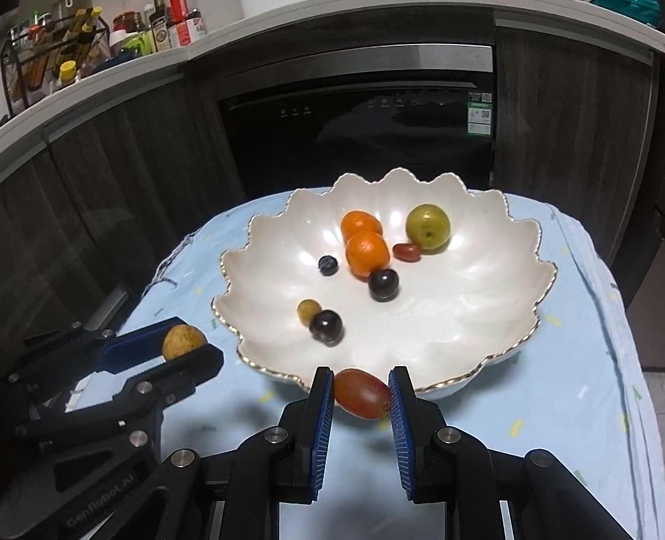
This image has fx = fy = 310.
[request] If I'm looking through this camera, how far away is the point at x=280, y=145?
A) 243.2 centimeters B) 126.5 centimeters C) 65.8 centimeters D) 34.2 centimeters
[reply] C)
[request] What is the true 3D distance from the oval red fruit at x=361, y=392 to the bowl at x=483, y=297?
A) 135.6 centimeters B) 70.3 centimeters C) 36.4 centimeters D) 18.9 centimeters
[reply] D)
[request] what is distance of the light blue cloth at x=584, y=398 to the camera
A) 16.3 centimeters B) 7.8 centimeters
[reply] A)
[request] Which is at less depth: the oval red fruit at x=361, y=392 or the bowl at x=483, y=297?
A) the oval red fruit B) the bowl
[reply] A)
